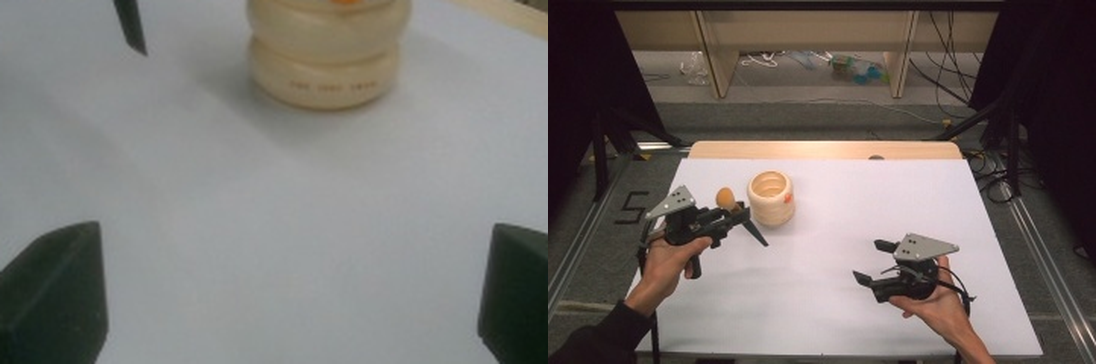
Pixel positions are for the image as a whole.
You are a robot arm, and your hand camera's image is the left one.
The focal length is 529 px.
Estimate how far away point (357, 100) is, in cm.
33.0
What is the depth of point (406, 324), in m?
0.226
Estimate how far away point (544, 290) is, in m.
0.085
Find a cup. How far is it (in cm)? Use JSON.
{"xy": [330, 23], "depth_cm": 29.7}
